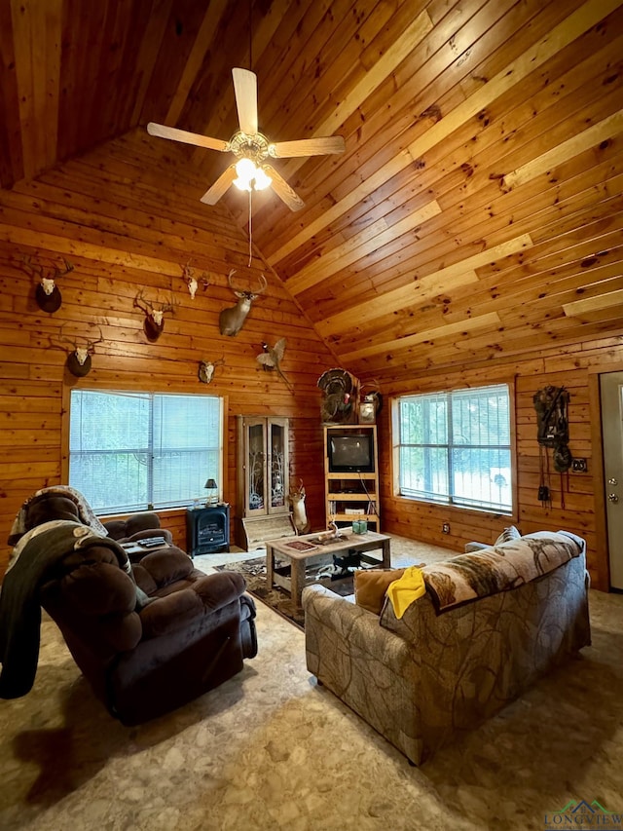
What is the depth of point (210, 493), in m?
5.07
